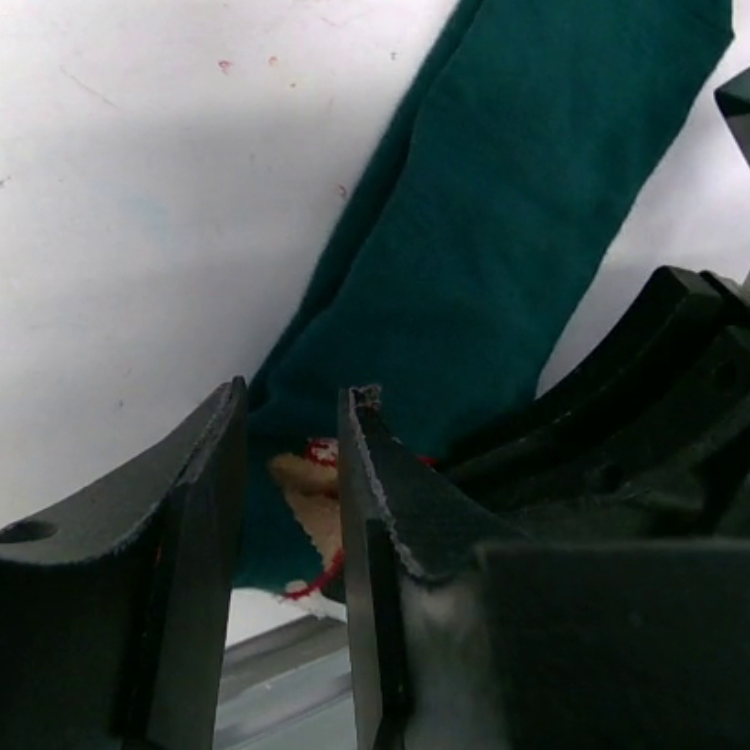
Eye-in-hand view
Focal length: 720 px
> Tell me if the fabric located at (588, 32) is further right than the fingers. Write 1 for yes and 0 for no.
1
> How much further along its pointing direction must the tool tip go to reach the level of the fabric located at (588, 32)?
Roughly 11 centimeters ahead of the tips.
